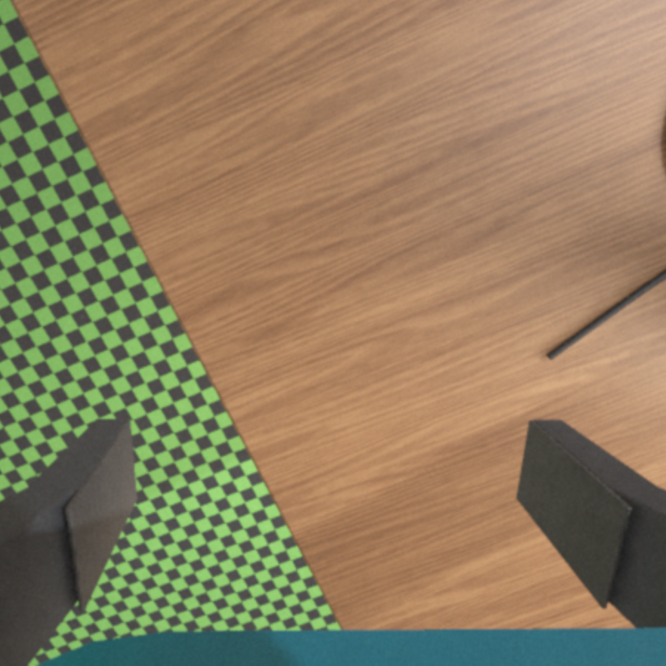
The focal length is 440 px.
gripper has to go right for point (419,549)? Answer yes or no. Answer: yes
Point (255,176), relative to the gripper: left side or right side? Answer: I'm going with left.
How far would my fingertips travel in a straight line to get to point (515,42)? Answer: It's 7.3 inches.
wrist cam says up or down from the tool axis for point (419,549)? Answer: The answer is down.
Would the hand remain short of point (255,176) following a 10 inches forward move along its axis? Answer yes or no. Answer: no
